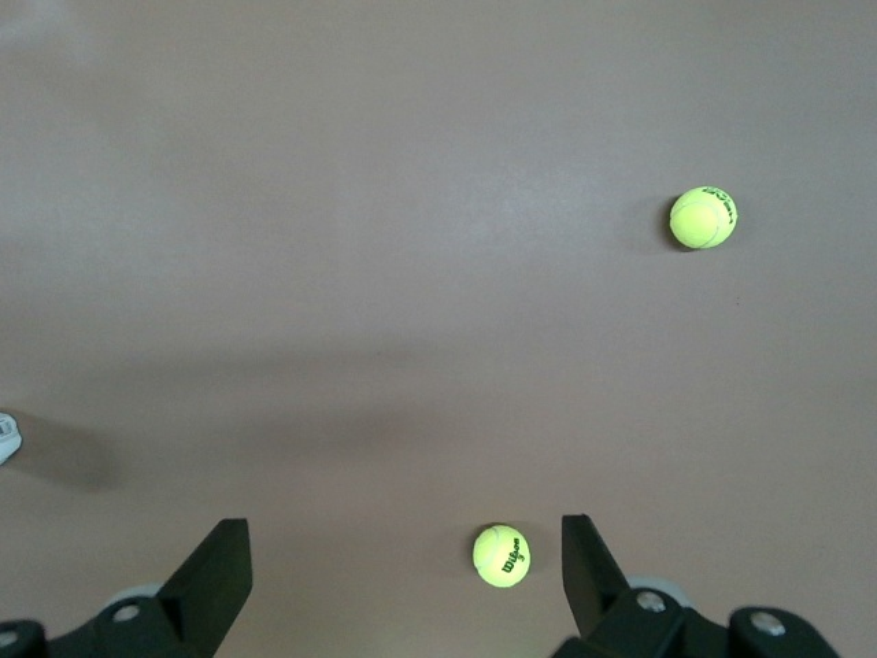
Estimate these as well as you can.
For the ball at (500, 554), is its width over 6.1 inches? no
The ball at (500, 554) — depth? That's 60.9 centimetres.
